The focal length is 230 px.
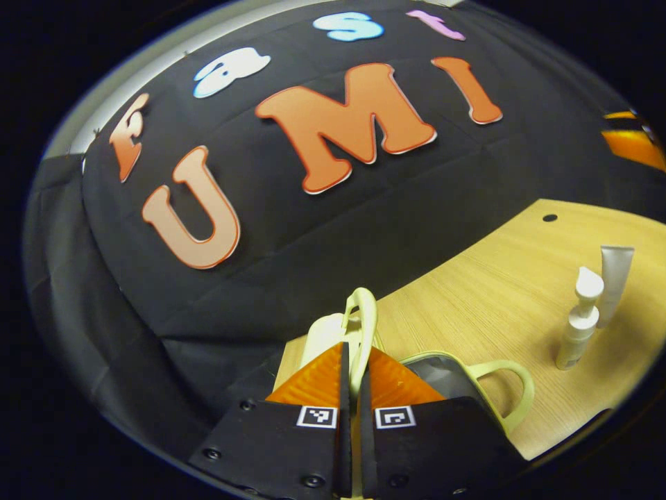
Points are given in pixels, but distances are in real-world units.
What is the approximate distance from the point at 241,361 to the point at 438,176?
1003mm

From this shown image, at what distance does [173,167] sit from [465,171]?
861mm

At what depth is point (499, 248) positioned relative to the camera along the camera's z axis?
53.7 centimetres

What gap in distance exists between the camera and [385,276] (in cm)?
65.1

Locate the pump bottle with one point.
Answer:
(580, 322)

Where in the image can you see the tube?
(612,282)

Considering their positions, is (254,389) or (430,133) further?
(254,389)

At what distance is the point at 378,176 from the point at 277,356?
0.785 m

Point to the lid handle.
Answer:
(363, 312)

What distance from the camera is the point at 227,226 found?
548 mm

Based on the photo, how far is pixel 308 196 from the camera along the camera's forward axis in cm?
54.2

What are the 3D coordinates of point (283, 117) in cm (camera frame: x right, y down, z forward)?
(-13.2, -37.7, 45.5)

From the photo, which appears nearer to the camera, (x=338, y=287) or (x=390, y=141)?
(x=390, y=141)

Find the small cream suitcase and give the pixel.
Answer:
(325,340)

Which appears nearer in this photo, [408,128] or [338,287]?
[408,128]

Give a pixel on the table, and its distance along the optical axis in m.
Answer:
(465, 292), 0.489 m

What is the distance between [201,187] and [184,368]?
75.9 cm

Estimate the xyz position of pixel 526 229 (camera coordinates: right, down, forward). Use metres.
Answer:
(0.617, -0.081, 0.512)

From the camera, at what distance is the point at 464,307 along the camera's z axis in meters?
0.448

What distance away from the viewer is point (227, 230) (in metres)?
0.554

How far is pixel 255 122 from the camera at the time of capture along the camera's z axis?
45.6cm

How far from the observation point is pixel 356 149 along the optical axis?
0.501m
